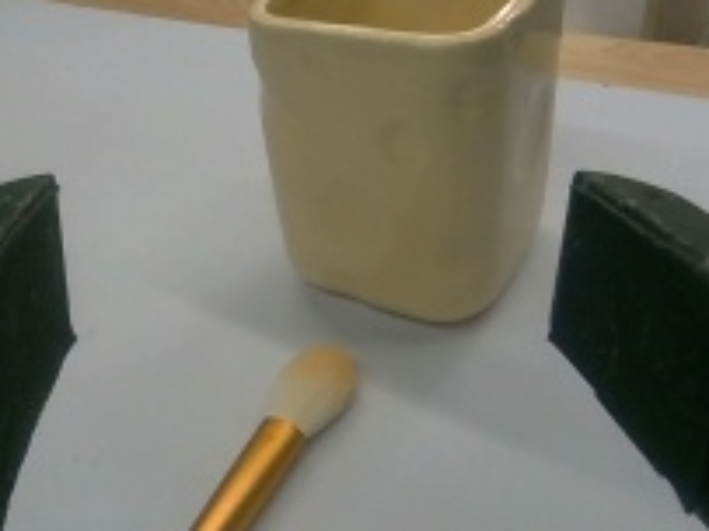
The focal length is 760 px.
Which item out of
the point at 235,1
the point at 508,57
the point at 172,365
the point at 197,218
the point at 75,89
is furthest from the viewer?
the point at 235,1

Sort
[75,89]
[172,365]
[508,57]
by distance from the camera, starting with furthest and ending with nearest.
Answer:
[75,89] > [172,365] > [508,57]

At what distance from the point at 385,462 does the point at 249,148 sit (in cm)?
20.3

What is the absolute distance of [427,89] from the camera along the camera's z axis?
216mm

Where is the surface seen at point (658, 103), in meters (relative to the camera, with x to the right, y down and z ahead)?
(0.145, -0.079, 0.385)

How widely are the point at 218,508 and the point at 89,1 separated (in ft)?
1.820

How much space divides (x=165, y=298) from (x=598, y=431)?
164 mm

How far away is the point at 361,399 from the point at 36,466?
109 mm

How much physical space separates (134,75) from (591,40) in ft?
0.956

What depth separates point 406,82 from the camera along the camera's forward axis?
21.6 centimetres

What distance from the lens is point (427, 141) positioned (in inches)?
8.92

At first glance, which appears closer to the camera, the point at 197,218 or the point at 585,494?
the point at 585,494

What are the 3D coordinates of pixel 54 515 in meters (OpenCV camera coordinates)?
(-0.092, 0.077, 0.225)

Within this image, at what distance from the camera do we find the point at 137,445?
0.802 ft

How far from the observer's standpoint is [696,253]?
0.072m

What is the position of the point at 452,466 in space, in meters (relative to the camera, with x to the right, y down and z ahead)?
(0.028, 0.059, 0.232)

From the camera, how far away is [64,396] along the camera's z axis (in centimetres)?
26.3

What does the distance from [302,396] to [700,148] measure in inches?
8.69

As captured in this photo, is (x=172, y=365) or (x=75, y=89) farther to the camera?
(x=75, y=89)

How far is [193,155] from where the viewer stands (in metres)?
0.386

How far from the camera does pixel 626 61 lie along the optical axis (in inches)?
18.49

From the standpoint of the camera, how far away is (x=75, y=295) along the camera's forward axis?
0.306m

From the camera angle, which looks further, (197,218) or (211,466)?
(197,218)
